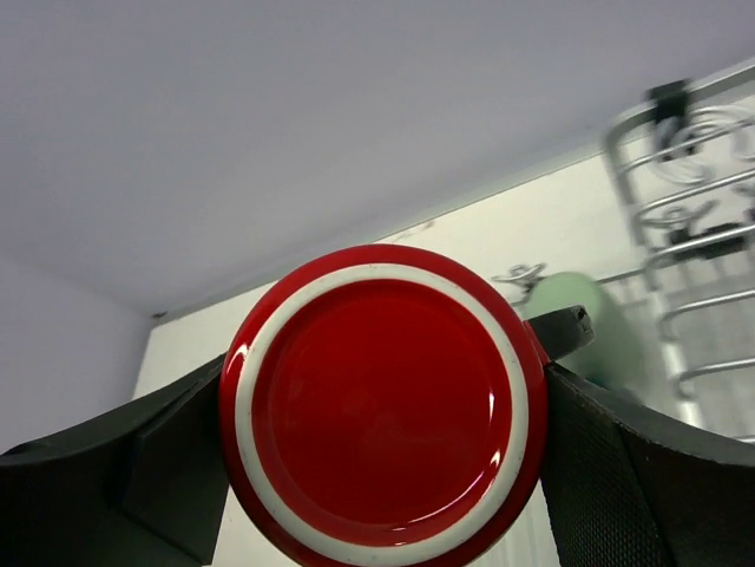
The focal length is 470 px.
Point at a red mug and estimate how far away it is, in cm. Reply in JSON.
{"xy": [383, 396], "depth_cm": 10.4}
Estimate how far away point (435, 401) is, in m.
0.10
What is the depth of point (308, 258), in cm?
78.8
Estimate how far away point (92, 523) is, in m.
0.07
